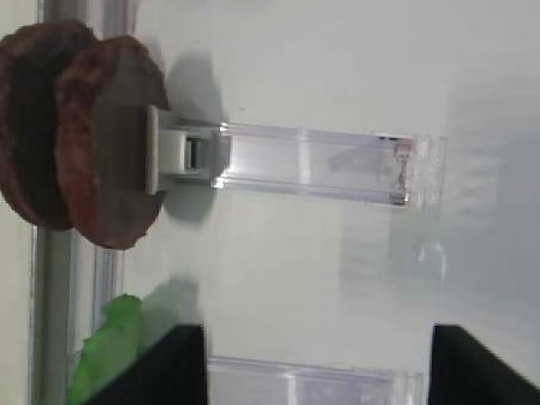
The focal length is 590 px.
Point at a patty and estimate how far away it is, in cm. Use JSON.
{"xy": [33, 55], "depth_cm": 22.2}
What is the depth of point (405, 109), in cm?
29.5
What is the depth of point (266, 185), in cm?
30.5
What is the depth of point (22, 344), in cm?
32.6
